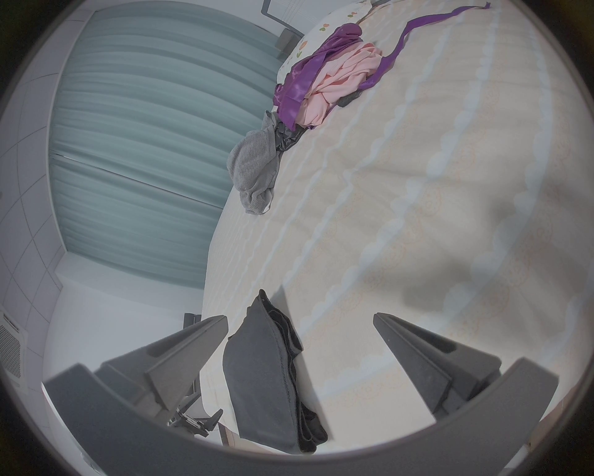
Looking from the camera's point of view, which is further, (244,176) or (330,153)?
(244,176)

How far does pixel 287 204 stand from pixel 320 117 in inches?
7.48

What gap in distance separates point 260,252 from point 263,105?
1.415m

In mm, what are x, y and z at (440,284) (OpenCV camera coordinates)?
(98, 31, 84)

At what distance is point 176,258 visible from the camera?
188.0 centimetres

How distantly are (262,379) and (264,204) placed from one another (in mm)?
344

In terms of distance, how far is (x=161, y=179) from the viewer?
4.031 ft

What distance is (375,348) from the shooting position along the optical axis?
10.7cm

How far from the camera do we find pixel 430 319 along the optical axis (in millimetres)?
82

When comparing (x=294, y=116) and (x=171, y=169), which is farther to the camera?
(x=171, y=169)

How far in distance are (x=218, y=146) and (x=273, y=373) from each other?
1615mm

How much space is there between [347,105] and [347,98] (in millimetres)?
12

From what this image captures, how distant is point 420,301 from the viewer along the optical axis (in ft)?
0.303

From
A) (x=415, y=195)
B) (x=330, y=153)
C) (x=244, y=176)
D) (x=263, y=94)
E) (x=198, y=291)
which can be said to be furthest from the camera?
(x=198, y=291)

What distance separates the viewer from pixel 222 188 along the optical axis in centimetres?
150.5

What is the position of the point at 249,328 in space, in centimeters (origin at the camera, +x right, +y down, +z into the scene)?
(-7.4, 14.1, 22.7)

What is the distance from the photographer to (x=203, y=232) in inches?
69.54

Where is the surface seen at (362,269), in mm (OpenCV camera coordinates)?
(62, 29, 142)

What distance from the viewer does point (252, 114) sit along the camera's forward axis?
1.148 m

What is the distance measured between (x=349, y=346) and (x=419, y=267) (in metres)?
0.093

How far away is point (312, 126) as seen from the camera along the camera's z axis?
1.003 feet

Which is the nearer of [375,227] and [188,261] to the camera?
[375,227]

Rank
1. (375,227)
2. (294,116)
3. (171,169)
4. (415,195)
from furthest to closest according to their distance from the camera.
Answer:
1. (171,169)
2. (294,116)
3. (375,227)
4. (415,195)
